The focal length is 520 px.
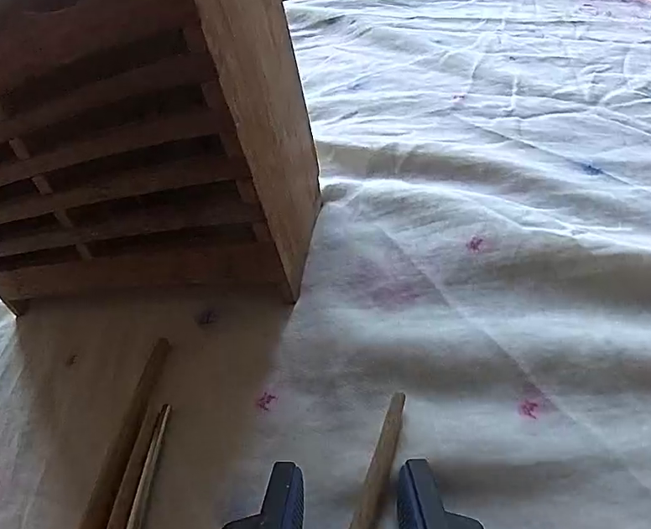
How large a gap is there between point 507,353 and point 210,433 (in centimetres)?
8.9

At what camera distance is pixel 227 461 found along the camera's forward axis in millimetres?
134

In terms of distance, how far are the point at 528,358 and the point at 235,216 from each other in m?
0.094

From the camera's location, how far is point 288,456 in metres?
0.131

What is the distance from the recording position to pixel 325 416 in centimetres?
13.8

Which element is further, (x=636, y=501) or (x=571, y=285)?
(x=571, y=285)

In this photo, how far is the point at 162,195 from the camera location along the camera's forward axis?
15.0cm

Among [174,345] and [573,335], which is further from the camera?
[174,345]

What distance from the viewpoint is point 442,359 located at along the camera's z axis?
14.3 cm

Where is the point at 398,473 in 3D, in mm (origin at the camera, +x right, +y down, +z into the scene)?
(18, 51, 118)

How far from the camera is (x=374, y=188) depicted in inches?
8.10

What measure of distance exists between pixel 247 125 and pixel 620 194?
0.466ft

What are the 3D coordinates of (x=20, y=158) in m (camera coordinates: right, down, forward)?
(-0.097, -0.037, 0.142)

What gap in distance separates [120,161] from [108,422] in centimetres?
8.2

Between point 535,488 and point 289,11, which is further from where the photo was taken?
point 289,11

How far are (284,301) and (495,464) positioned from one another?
0.287 ft

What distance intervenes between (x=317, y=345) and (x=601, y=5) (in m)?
0.386

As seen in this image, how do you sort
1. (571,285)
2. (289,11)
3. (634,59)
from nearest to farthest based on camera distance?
(571,285) < (634,59) < (289,11)

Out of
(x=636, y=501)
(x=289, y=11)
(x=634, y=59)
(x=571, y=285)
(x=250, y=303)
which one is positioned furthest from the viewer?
(x=289, y=11)

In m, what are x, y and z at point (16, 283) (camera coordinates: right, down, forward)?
(-0.131, 0.004, 0.192)

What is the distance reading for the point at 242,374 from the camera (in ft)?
0.507

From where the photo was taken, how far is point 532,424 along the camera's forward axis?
4.83 inches

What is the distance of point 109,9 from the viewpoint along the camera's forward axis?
107 millimetres
